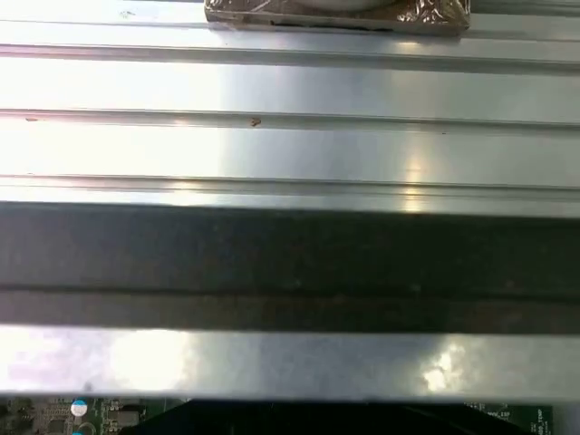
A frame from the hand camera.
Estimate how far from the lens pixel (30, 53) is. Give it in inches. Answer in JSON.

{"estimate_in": 8.4}

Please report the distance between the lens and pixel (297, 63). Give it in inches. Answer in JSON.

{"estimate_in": 8.7}

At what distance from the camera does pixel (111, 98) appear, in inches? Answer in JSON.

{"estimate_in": 8.4}

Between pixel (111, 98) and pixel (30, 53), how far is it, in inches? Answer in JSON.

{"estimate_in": 2.2}

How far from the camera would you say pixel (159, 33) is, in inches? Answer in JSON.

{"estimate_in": 8.6}

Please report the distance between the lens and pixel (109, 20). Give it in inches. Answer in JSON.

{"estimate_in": 8.5}

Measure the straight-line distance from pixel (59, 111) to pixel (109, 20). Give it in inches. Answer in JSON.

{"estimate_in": 2.5}

